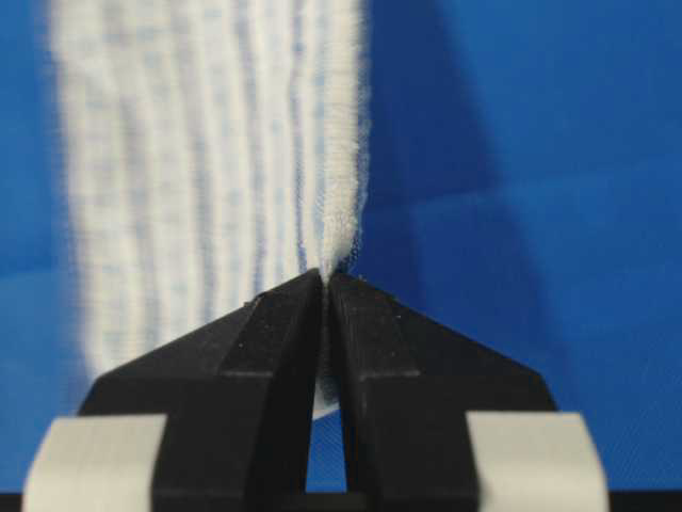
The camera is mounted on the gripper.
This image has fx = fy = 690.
**Looking at this photo, what's the depth of pixel (553, 239)? Reply in plain English.**
Along the camera's viewing axis, pixel (553, 239) is 24.3 cm out.

**Compared with pixel (39, 178), is pixel (598, 440) closer to the camera? Write 1 for yes and 0 for no.**
1

**Could you estimate how far pixel (133, 233) is from the camera? Reply in plain English.**
The camera is separated from pixel (133, 233) by 25.2 cm.

**Report the depth value at pixel (198, 457). Reply in plain English.**
The camera sees pixel (198, 457) at a depth of 6.9 cm.

**What is the depth value of pixel (200, 196)? Reply in plain English.**
The distance from the camera to pixel (200, 196) is 25.1 cm.

**what is distance of pixel (502, 147) to the camera
Reply in plain English.**
Along the camera's viewing axis, pixel (502, 147) is 25.5 cm out.

